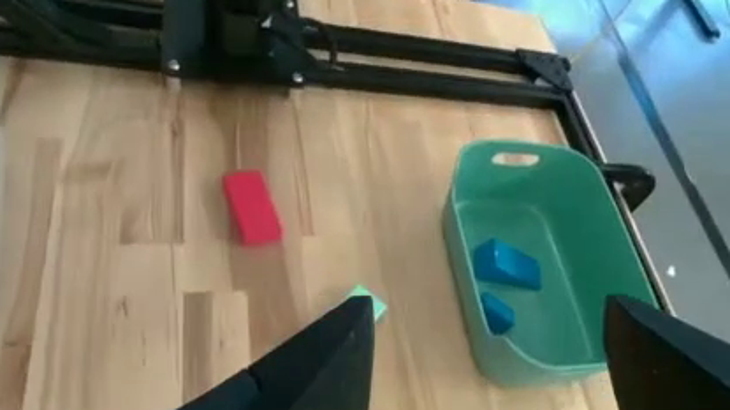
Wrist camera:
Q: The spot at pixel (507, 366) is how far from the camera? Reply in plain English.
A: Depth: 16.0in.
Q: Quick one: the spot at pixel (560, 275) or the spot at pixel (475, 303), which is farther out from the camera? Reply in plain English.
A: Looks like the spot at pixel (560, 275).
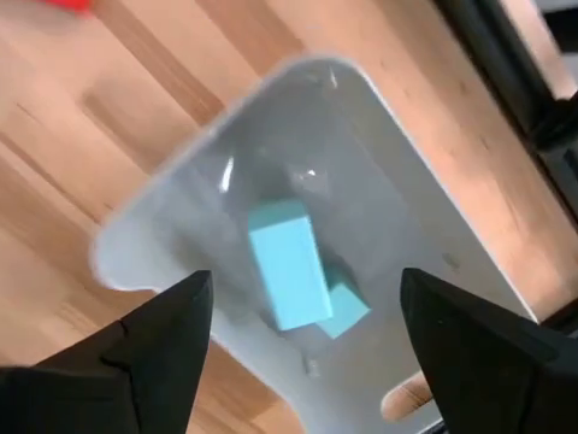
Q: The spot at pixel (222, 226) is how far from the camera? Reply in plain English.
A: Depth: 9.8in.
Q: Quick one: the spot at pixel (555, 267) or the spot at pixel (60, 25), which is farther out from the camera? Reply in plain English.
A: Looks like the spot at pixel (555, 267).
